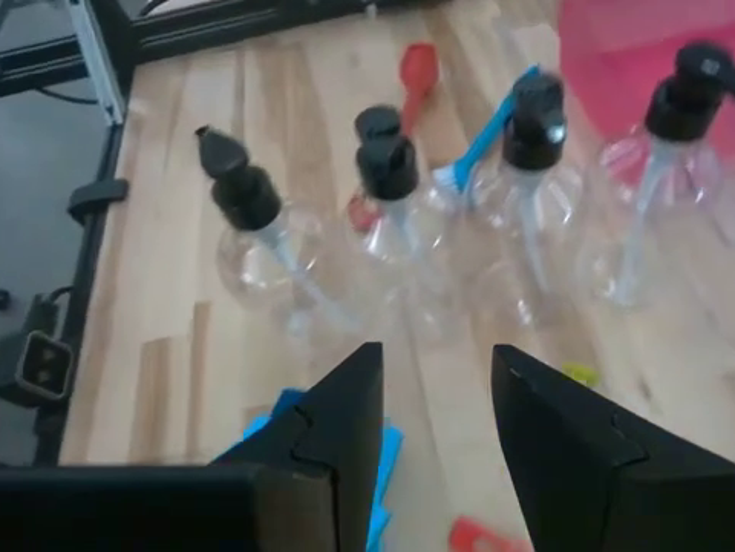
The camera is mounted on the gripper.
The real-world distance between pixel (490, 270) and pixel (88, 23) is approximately 0.528 m.
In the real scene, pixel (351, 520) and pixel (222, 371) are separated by 0.350 m, point to point.
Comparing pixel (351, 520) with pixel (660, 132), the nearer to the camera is pixel (351, 520).
